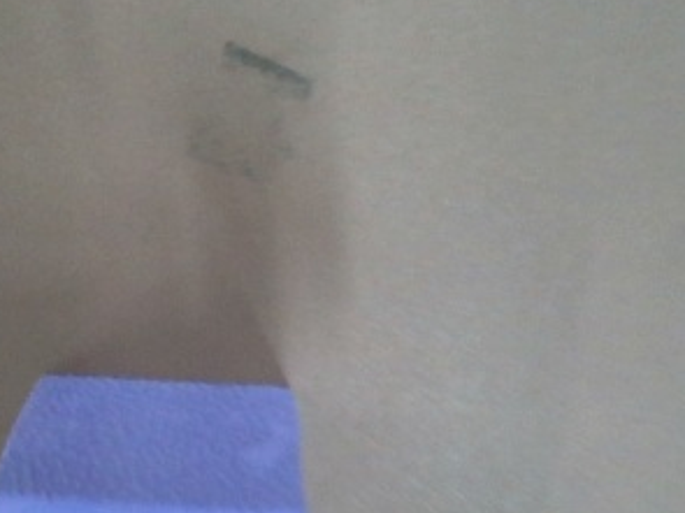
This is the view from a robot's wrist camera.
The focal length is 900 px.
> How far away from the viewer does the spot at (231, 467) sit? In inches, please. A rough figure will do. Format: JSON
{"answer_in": 7}
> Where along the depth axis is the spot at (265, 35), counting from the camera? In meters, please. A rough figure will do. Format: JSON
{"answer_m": 0.19}
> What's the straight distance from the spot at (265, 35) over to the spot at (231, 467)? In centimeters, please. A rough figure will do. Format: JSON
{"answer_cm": 9}
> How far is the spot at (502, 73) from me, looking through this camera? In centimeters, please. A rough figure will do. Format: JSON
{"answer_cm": 20}
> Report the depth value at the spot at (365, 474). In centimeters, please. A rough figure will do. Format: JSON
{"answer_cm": 22}
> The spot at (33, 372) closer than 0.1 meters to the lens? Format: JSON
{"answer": false}
